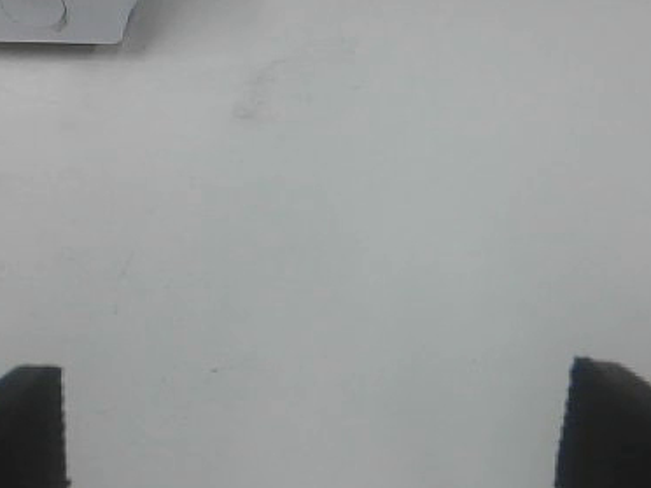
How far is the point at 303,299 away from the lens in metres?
0.419

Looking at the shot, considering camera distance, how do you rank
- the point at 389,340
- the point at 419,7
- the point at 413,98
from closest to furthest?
the point at 389,340
the point at 413,98
the point at 419,7

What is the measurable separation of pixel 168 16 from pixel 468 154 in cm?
21.5

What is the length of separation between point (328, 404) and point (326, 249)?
3.38 inches

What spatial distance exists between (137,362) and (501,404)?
0.163m

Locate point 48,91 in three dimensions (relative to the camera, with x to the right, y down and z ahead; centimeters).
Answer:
(-16.2, -8.9, 50.7)

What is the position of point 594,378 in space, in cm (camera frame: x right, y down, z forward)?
(3.4, 1.7, 11.2)

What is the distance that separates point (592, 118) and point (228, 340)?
0.249m

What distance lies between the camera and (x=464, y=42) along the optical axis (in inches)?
21.33

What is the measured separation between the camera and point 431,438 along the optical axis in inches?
14.85

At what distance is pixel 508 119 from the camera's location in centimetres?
50.0

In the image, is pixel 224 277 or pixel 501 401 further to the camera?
pixel 224 277

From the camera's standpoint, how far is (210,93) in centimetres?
50.8

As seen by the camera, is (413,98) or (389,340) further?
(413,98)

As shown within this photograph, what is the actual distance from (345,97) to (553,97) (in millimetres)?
122

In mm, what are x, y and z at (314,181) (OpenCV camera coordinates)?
(-6, -34, 467)

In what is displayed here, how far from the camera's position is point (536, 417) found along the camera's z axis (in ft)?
1.259

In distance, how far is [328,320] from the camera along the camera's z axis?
1.353 feet

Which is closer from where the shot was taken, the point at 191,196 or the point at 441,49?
the point at 191,196

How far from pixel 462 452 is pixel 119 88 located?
0.287 meters

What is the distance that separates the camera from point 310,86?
514 mm

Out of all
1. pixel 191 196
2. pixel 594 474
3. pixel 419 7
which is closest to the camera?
pixel 594 474

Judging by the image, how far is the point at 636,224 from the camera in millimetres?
453
